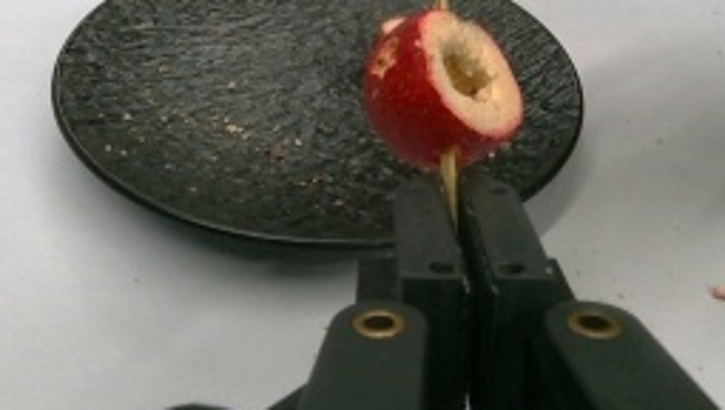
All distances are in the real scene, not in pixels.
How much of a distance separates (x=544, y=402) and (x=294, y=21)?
0.825 ft

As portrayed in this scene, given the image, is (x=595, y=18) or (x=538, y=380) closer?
(x=538, y=380)

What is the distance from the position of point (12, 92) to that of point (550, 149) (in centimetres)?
21.7

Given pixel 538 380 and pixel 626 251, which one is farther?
pixel 626 251

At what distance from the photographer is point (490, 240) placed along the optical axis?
86 mm

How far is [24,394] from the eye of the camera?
16.7cm

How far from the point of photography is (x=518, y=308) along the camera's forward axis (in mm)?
76

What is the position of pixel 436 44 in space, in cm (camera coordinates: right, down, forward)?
(1.5, -3.3, 12.4)

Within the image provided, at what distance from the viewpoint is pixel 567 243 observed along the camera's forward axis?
21.9 centimetres

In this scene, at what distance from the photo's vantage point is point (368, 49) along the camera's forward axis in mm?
282

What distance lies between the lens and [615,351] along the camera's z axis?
0.210 feet

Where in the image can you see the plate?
[211,92]

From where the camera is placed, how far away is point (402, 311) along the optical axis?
0.07m

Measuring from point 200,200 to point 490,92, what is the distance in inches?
4.02

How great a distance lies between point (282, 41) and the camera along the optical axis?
28.1 cm

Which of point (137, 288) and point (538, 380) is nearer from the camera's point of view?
point (538, 380)

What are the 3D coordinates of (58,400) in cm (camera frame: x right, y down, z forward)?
(-8.0, 5.2, 16.6)

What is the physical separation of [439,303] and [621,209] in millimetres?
178
